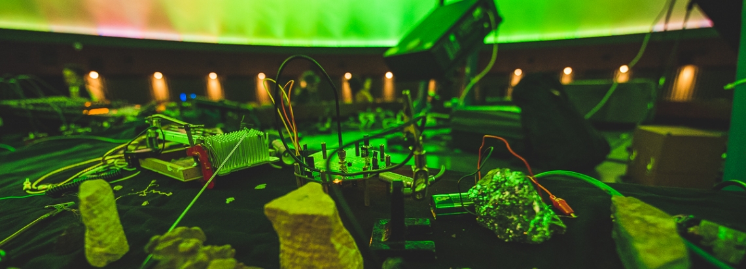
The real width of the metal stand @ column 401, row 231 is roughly 7.5 cm.
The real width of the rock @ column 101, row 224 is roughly 3.7 cm.
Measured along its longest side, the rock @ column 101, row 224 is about 9.4 cm.
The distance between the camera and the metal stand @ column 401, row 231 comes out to 33.4 cm.
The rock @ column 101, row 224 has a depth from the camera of 31.1 cm.
